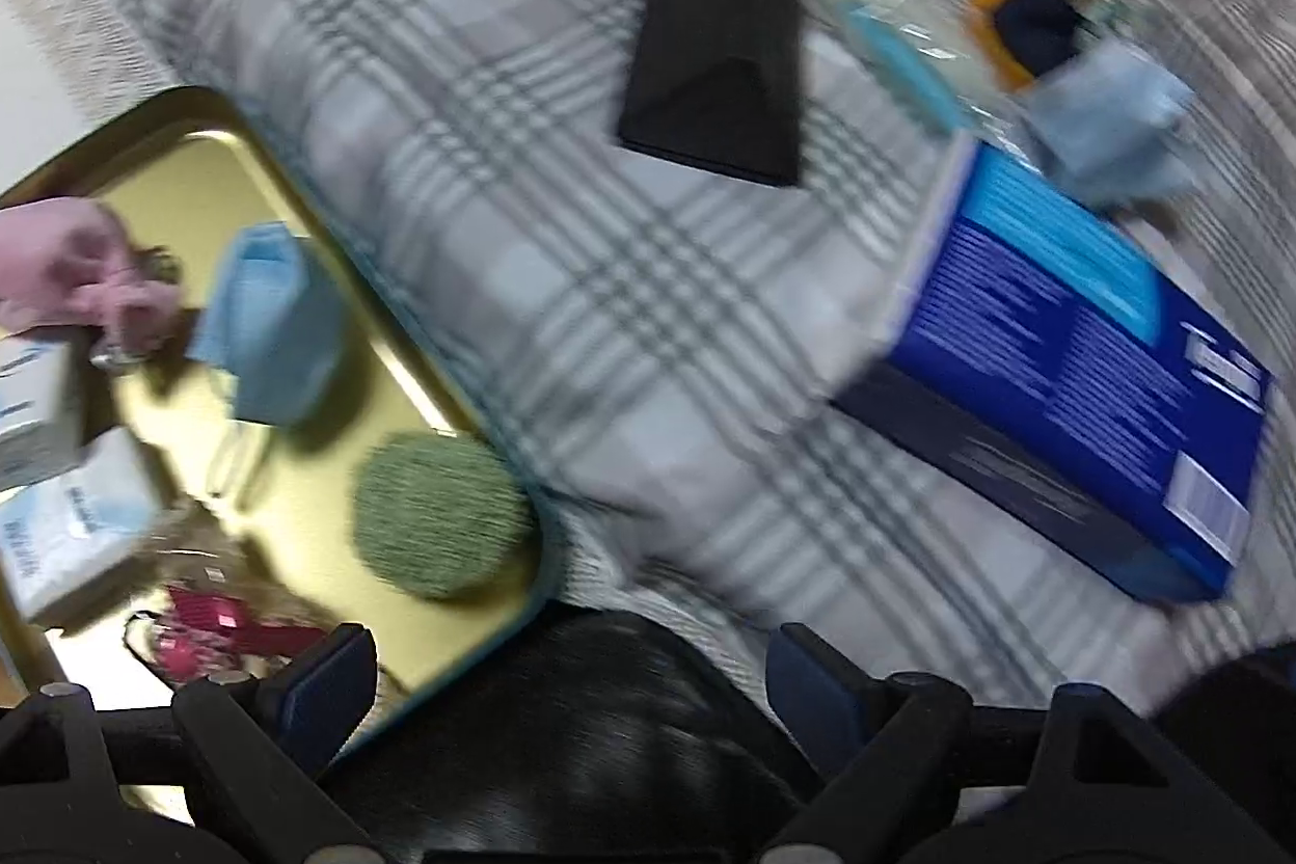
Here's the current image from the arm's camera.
(1) If air were blown at the blue face mask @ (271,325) from the photo's middle outward, which way would the blue face mask be pushed, right or left?
Solution: Left
(2) To keep the blue face mask in the shot while discarding one half, left or right, which half goes?
Solution: Right
(3) Is less or more of the green knitted ball found on the photo's right half than on its left half?
Solution: Less
